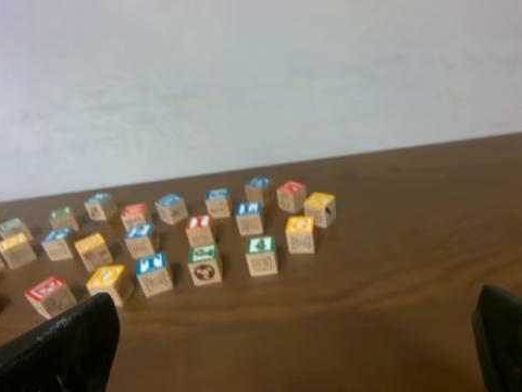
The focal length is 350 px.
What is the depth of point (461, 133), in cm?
62.0
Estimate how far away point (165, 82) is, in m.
0.559
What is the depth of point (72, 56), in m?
0.536
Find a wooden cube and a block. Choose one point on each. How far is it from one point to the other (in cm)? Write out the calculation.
Wooden cube: at (49, 295), depth ≈ 34.8 cm
Block: at (153, 271), depth ≈ 36.1 cm
Difference in the image plane ≈ 10.2 cm
Depth difference = 36.1 - 34.8 = 1.3 cm
Distance = √(difference in the image plane² + depth difference²) = √(10.2² + 1.3²) = 10.3 cm
